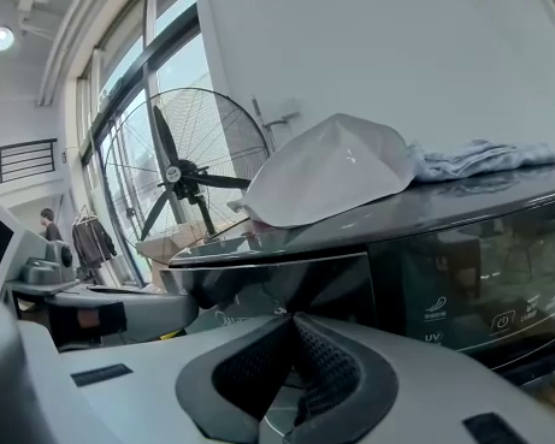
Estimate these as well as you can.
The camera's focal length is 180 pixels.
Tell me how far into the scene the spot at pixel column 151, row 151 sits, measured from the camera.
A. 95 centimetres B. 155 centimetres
B.
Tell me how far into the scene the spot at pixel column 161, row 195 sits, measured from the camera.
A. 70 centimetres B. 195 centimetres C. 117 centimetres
A.
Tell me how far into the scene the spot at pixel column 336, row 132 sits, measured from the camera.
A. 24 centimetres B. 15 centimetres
B.
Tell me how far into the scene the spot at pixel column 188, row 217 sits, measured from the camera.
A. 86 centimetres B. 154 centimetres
B.
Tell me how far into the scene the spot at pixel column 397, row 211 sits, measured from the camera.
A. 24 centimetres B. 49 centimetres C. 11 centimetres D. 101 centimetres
C.
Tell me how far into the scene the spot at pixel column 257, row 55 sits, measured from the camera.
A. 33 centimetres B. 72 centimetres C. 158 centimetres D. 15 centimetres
B.
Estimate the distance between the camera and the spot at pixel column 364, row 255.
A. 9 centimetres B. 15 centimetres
A.
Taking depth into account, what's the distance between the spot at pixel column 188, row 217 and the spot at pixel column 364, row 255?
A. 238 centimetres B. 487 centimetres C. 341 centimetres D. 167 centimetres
D.
